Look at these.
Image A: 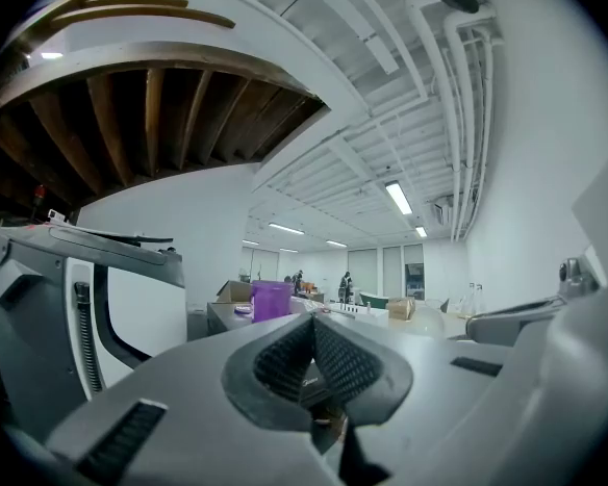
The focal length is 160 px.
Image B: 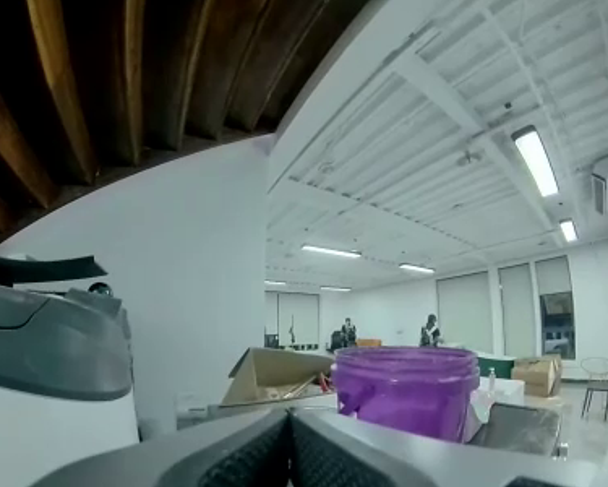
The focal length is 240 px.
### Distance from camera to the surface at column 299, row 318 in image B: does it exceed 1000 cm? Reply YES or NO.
NO.

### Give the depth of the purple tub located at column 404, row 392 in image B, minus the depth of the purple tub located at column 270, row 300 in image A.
-34 cm.

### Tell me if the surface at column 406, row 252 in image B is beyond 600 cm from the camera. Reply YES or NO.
NO.

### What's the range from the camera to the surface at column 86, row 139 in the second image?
91 cm.

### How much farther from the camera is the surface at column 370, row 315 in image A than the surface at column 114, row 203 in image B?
160 cm.

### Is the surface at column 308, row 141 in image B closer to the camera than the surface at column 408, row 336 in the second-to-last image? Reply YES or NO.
NO.

